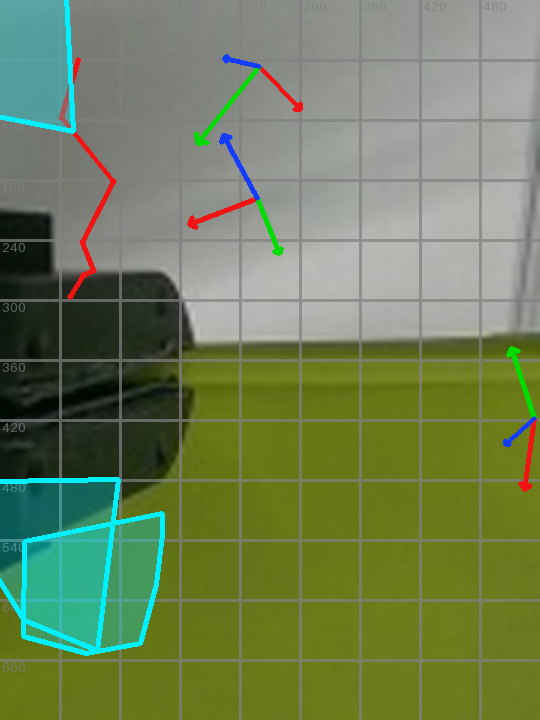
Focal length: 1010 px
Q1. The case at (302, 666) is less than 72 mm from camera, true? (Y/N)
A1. N.

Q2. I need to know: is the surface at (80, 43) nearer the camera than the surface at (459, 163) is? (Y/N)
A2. Y.

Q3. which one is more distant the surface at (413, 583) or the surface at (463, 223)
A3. Depth comparison of the surface at (413, 583) and the surface at (463, 223): the farther is the surface at (463, 223).

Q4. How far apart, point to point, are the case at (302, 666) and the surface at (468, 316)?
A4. Between the case at (302, 666) and the surface at (468, 316), the distance is 201 mm.

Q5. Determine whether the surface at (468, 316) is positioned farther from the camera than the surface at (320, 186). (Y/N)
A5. Y.

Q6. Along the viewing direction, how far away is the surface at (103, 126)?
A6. In this image, the depth of the surface at (103, 126) is roughly 201 mm.

